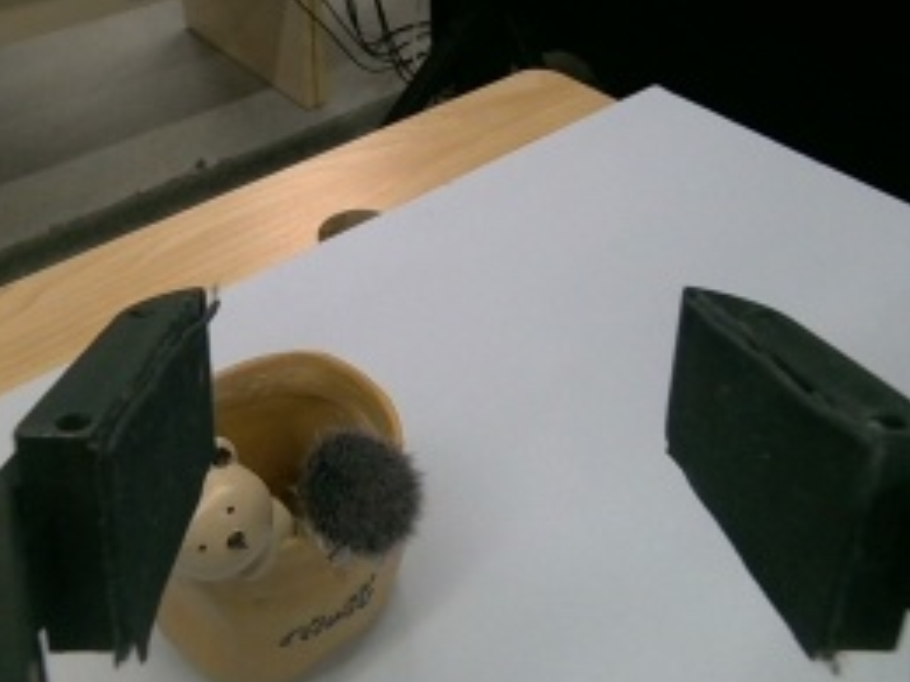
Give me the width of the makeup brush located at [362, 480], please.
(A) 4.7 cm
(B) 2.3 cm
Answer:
(B) 2.3 cm
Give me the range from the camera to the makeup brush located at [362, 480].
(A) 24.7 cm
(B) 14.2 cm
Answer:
(B) 14.2 cm
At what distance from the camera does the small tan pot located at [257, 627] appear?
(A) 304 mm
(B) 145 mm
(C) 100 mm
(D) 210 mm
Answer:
(D) 210 mm
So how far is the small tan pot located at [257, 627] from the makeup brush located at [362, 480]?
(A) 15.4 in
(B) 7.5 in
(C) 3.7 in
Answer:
(C) 3.7 in
